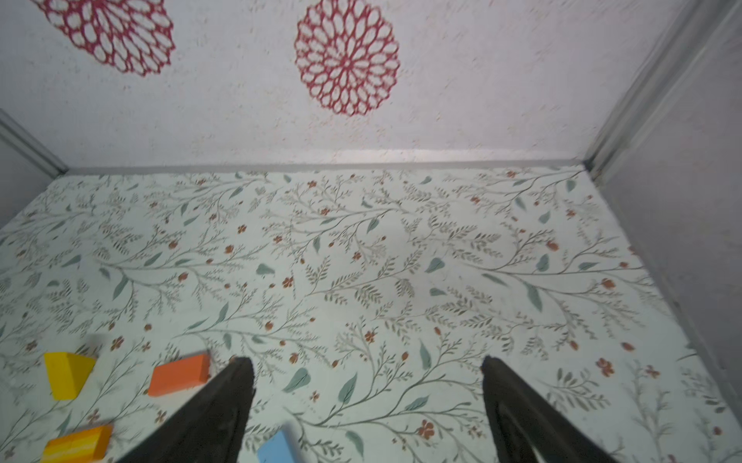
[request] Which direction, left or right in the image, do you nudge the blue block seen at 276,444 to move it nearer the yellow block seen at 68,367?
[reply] left
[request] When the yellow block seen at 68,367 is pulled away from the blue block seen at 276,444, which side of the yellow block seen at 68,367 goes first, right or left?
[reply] left
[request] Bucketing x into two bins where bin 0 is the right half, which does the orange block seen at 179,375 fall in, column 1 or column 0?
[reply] column 1
